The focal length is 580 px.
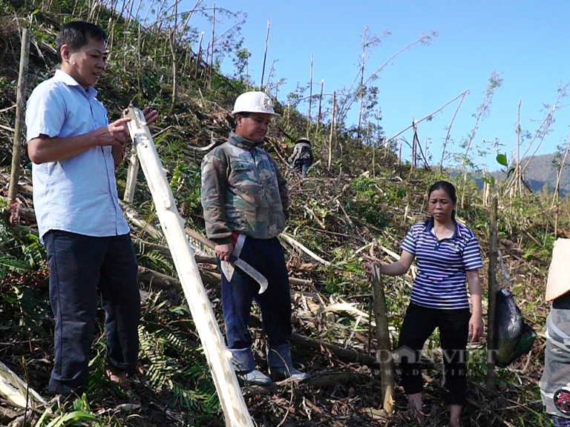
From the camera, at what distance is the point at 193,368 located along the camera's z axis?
10.2 ft

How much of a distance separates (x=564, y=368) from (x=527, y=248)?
6.67 m

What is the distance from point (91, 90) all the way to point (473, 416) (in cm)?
291

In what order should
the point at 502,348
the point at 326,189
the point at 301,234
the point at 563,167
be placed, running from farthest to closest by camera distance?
1. the point at 563,167
2. the point at 326,189
3. the point at 301,234
4. the point at 502,348

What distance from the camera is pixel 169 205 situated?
7.33ft

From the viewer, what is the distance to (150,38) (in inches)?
404

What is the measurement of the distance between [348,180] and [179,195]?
3.44m

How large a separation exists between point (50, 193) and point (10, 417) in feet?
3.09

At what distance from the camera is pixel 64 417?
223 cm

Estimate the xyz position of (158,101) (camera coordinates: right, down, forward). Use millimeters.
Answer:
(-1739, -1545, 7919)

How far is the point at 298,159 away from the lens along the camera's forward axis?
7.97 metres

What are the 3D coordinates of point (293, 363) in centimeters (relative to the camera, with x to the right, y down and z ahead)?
(5, 95, 369)

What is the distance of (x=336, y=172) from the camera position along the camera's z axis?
929 cm

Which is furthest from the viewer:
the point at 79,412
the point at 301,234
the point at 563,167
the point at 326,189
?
the point at 563,167

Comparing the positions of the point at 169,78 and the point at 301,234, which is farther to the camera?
the point at 169,78

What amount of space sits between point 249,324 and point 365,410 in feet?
3.04

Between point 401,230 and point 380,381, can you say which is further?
point 401,230

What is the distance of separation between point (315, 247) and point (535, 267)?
12.1ft

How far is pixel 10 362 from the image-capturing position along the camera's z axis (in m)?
2.79

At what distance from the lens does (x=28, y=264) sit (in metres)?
3.24

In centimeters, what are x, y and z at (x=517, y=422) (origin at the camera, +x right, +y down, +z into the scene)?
(143, 129, 362)

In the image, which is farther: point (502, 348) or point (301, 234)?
point (301, 234)

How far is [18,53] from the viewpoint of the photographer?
7177 millimetres
